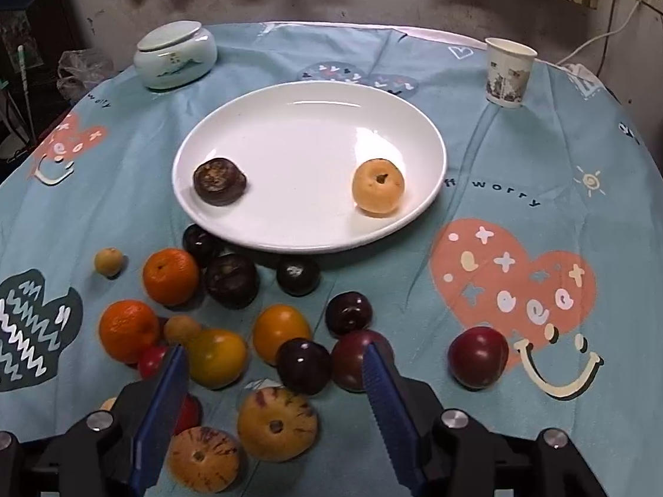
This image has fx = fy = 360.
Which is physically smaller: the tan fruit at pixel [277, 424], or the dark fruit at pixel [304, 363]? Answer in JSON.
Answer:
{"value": "dark fruit"}
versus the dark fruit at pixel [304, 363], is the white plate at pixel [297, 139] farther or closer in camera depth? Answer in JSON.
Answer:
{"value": "farther"}
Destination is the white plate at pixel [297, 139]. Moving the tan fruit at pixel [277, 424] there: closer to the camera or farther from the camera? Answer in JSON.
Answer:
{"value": "farther"}
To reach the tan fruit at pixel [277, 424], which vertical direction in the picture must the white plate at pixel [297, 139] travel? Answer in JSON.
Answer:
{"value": "down"}
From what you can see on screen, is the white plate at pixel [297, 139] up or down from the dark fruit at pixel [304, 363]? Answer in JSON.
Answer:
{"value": "up"}
